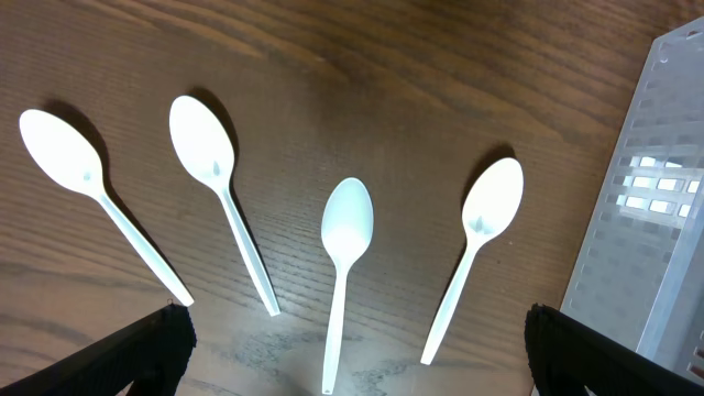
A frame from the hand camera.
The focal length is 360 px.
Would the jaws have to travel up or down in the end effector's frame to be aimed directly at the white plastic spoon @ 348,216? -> Down
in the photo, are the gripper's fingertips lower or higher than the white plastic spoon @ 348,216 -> Lower
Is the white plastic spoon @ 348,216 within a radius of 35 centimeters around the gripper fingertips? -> Yes
